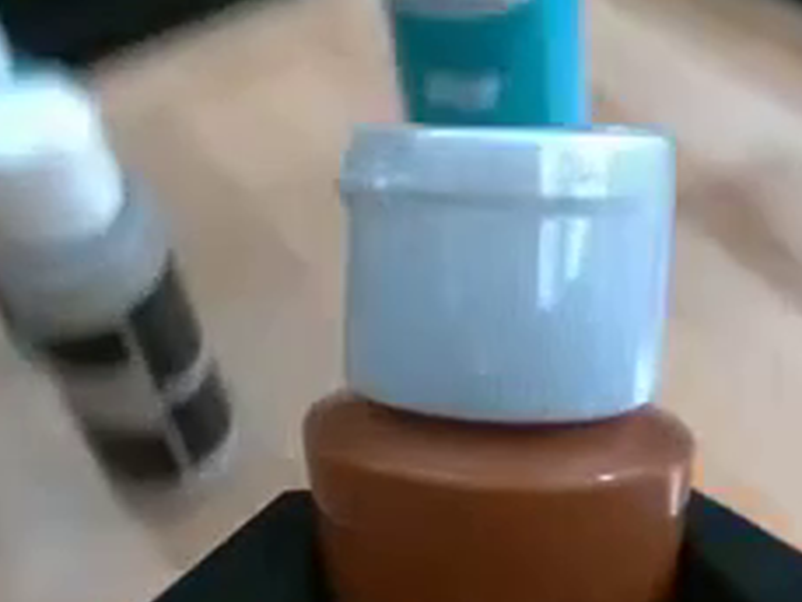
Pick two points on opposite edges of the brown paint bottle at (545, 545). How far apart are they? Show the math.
Actual size ~ 2.7 cm
Edges: (319, 544), (676, 547)
Size in the image = sqrt((676 - 319)**2 + (547 - 544)**2) = 357 px
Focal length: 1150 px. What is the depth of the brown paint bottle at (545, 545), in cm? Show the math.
Depth = focal length * actual size / size in the image = 1150 * 2.7 / 357 = 8.7 cm
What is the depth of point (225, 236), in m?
0.34
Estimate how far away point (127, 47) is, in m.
0.42
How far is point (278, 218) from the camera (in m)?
0.34
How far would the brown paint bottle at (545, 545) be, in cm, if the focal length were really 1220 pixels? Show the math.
Depth = focal length * actual size / size in the image = 1220 * 2.7 / 357 = 9.2 cm
